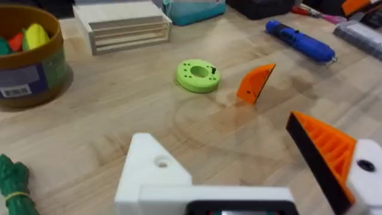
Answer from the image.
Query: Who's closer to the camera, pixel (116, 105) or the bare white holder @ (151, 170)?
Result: bare white holder @ (151, 170)
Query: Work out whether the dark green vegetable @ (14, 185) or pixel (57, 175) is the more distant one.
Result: pixel (57, 175)
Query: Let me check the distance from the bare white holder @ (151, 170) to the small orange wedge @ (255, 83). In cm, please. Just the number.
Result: 33.3
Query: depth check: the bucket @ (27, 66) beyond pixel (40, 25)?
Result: No.
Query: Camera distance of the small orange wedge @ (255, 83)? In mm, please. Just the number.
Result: 397
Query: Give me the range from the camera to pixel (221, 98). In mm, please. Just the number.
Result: 424
